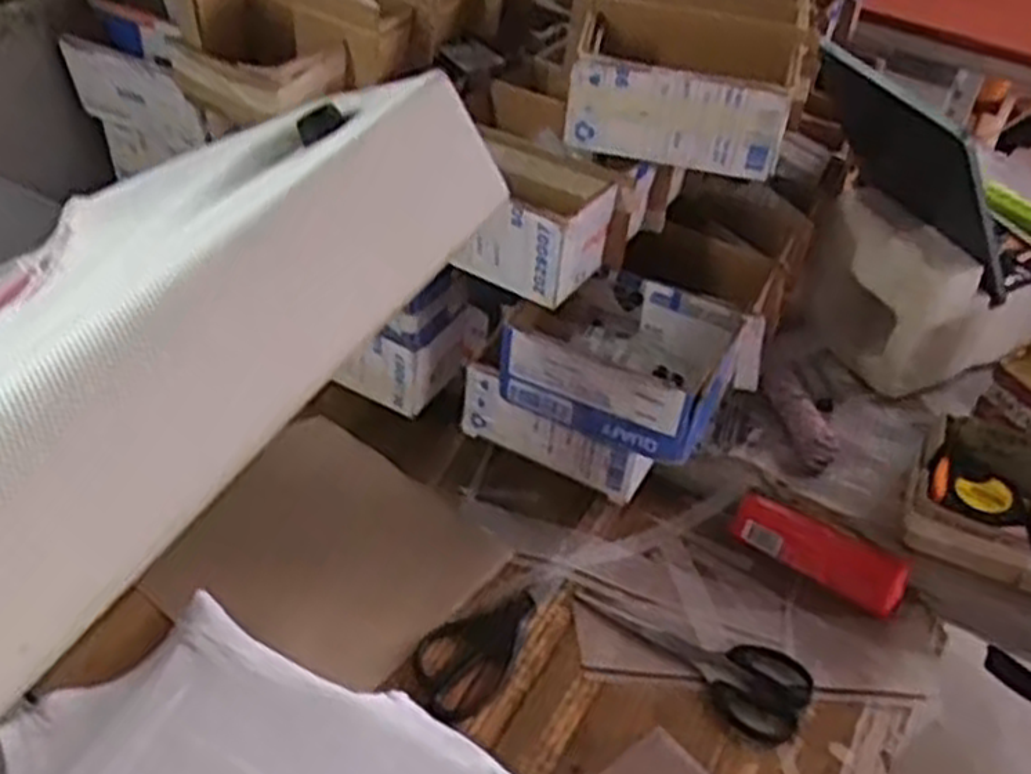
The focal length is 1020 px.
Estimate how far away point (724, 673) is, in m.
0.743
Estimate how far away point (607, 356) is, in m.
0.724
